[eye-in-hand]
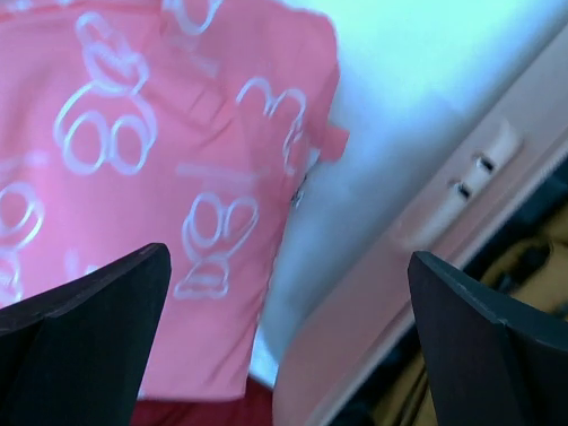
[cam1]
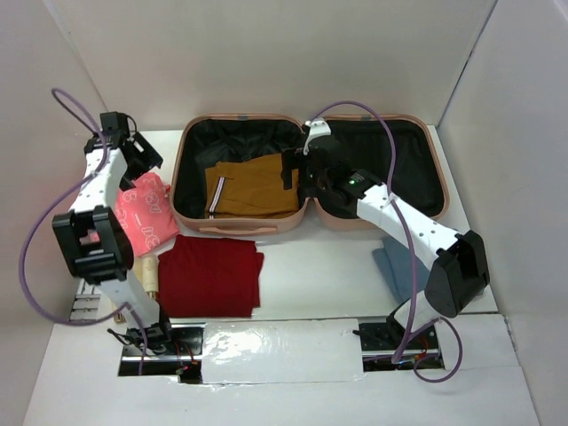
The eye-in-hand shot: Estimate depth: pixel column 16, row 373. roughly 0.075 m
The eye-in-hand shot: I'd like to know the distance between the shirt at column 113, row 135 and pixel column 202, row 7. roughly 0.067 m
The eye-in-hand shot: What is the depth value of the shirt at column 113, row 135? roughly 0.196 m
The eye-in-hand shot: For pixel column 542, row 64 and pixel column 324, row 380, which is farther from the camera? pixel column 542, row 64
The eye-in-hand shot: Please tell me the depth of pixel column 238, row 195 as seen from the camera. roughly 0.223 m
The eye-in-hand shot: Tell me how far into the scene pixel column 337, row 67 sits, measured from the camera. roughly 0.215 m
